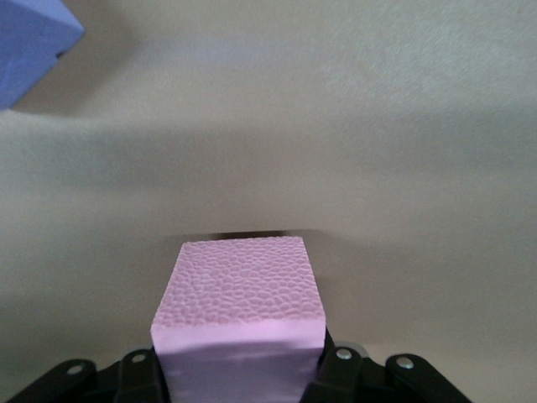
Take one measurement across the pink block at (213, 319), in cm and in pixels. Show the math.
Physical span ≈ 5.6 cm
Endpoints: (153, 319), (325, 319)
Apparent span = 325 − 153 = 172 px
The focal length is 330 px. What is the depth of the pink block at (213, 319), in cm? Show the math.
Distance = focal length × physical span / apparent span = 330 × 5.6 / 172 = 10.7 cm
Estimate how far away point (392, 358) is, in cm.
10.9
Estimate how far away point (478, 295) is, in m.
0.187
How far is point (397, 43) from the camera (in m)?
0.150
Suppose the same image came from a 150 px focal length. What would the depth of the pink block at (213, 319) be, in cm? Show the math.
Distance = focal length × physical span / apparent span = 150 × 5.6 / 172 = 4.9 cm
